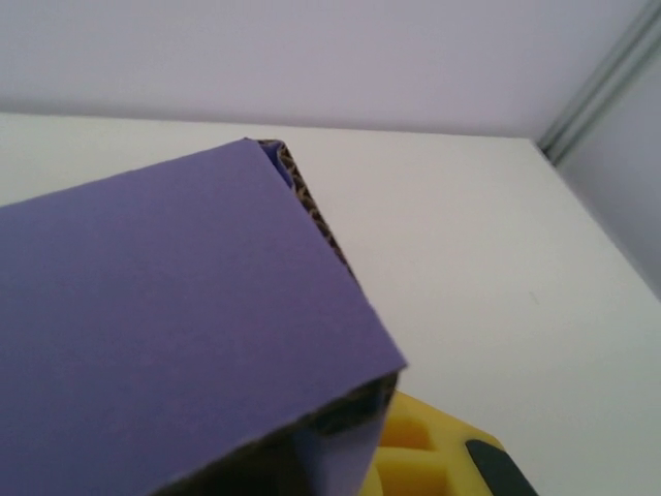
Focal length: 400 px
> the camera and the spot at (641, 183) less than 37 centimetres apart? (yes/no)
No.
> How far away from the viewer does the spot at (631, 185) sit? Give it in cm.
49.9
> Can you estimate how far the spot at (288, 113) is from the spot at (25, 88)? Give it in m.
0.235
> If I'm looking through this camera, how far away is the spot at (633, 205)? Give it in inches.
19.6
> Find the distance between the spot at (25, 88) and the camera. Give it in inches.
13.5
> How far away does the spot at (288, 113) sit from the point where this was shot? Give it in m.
0.434
